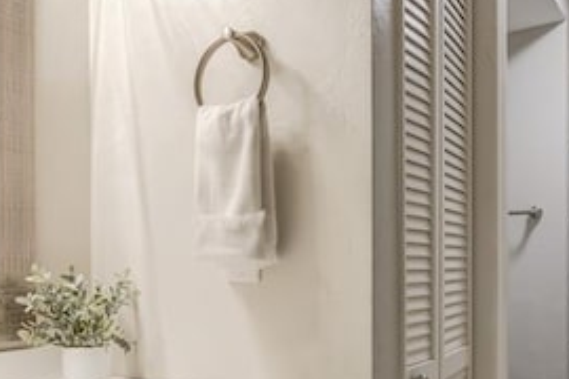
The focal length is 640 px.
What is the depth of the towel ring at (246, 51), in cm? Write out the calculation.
Edge pixels: (193, 71), (271, 71)
Physical size ≈ 15.8 cm
Size in the image = 271 - 193 = 78 px
Depth = focal length · physical size / size in the image = 640 · 15.8 / 78 = 129.6 cm
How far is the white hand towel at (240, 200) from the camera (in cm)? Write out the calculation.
Edge pixels: (230, 102), (241, 282)
Physical size ≈ 35.7 cm
Size in the image = √((241 - 230)² + (282 - 102)²) = 180 px
Depth = focal length · physical size / size in the image = 640 · 35.7 / 180 = 126.9 cm
